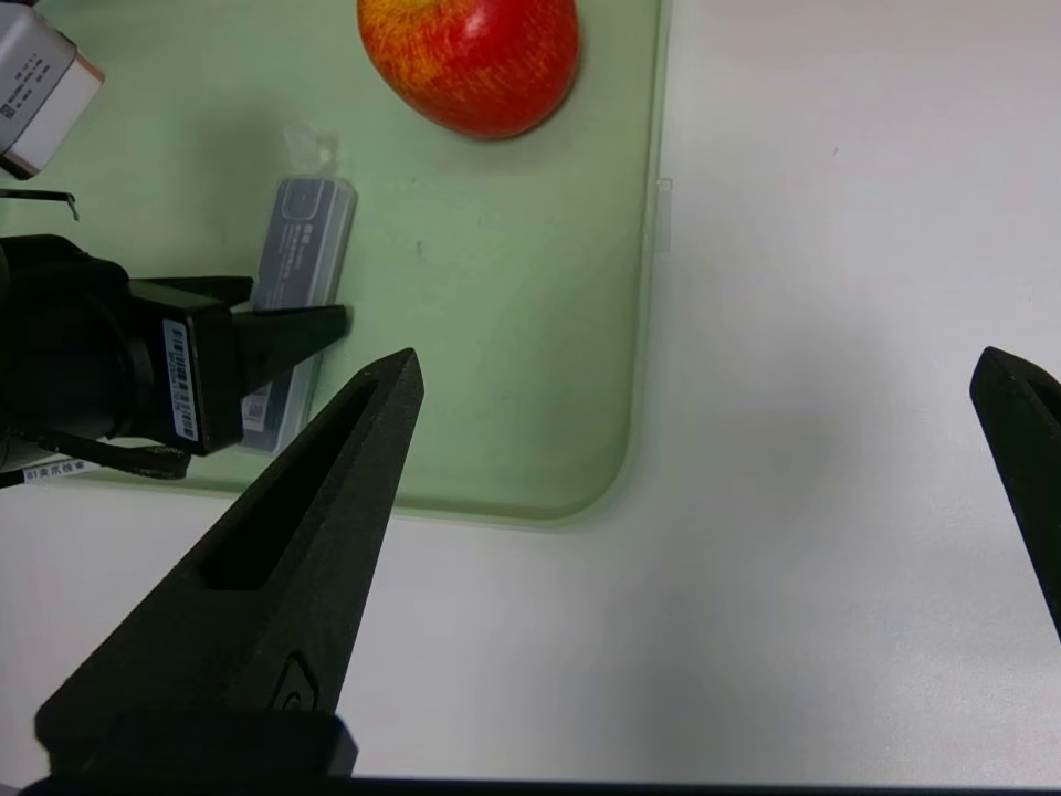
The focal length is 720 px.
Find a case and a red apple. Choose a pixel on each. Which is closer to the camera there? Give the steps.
Case: at (301, 238), depth ≈ 31.5 cm
Red apple: at (473, 55), depth ≈ 24.8 cm
Compare the depths: 24.8 < 31.5
Closer: red apple
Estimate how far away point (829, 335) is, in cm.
25.9
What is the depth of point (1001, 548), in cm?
23.2
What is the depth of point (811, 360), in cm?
25.9
